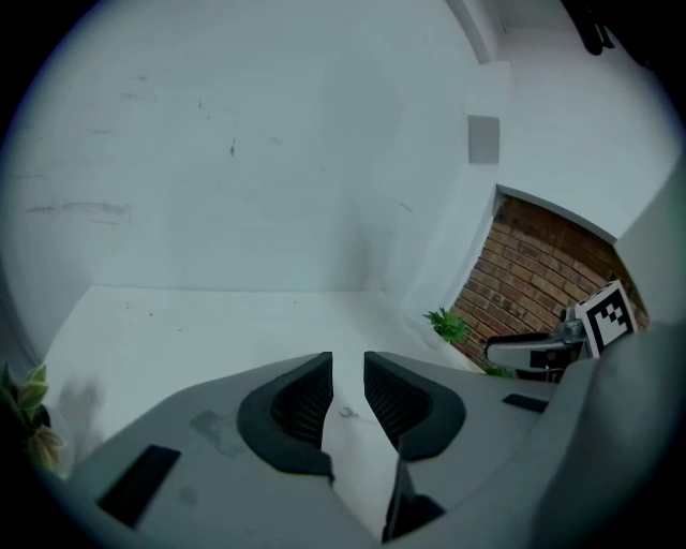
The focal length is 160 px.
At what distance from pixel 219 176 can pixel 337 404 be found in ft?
1.230

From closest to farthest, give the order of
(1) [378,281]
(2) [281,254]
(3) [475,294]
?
1. (2) [281,254]
2. (1) [378,281]
3. (3) [475,294]

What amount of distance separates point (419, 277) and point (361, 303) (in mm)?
458

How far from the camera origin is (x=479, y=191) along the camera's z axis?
55.6cm

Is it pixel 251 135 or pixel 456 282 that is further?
pixel 456 282

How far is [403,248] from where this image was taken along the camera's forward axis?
0.564m

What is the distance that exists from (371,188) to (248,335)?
401 millimetres

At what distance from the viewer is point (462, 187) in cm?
60.7

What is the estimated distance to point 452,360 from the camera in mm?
339

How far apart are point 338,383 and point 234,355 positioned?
0.151m

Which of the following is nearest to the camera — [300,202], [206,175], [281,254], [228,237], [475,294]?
[206,175]

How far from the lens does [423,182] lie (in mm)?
466

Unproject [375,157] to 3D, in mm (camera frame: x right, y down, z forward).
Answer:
(71, -279, 329)

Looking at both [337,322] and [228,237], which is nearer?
[228,237]

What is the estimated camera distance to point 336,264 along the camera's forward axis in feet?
1.374

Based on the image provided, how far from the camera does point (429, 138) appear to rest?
0.384 meters

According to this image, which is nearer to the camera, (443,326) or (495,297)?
(443,326)

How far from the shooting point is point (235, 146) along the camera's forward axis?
182mm

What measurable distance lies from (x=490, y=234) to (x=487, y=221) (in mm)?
97

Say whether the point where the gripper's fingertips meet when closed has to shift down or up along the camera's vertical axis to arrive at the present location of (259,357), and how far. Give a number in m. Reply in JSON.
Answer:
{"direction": "down", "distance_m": 0.062}

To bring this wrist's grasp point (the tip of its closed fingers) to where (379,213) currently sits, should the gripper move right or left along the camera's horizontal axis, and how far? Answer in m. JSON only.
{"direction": "right", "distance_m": 0.087}

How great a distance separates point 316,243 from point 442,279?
0.628 meters

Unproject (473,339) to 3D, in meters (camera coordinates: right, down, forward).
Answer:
(0.684, 0.342, 0.702)

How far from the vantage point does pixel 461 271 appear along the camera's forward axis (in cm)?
67.3

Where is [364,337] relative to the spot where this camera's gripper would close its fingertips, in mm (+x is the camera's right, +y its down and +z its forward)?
(33, 76, 216)

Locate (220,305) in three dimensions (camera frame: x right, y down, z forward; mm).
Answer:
(-222, 53, 244)

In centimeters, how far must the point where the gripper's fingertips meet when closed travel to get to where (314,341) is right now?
18.0
